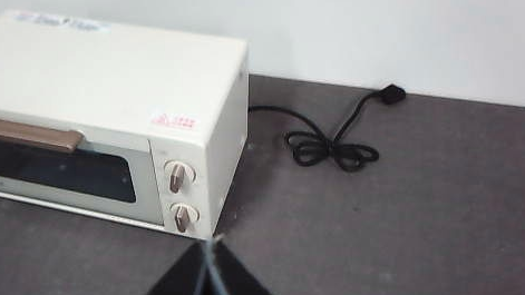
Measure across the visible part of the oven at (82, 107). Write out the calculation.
Physical size ≈ 25.9 cm
Opposite edges: (67, 209), (96, 20)
Size in the image = √((96 − 67)² + (209 − 20)²) = 191 px
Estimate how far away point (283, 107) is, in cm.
86.7
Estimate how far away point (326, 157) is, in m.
0.777
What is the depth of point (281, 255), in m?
0.660
